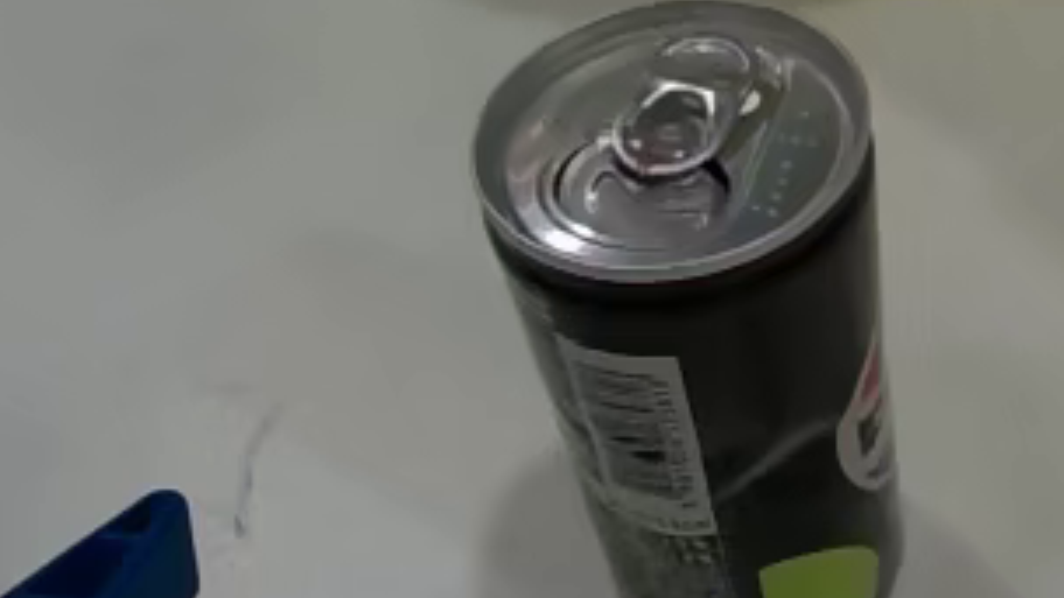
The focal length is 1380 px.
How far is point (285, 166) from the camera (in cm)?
33.7
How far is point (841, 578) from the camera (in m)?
0.211
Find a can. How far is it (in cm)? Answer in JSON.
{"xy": [691, 253], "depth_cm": 16.1}
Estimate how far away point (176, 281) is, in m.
0.311
